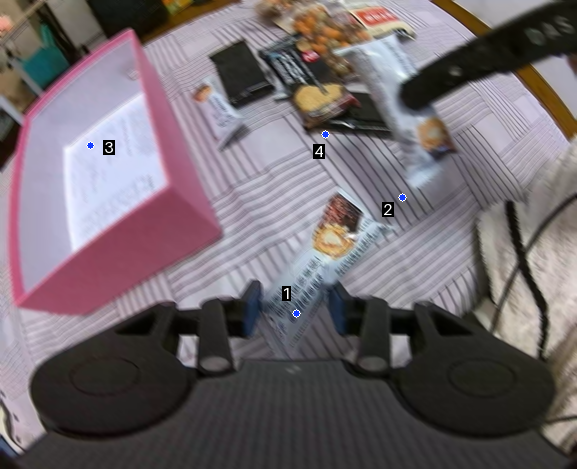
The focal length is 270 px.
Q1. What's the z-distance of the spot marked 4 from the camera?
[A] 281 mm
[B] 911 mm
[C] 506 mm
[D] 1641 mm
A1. A

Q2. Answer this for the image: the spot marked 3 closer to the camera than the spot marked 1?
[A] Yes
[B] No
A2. B

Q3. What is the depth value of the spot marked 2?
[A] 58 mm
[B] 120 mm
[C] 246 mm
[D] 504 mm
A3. C

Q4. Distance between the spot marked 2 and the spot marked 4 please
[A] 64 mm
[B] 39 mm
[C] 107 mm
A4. C

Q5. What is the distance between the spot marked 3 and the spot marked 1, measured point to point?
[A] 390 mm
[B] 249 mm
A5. A

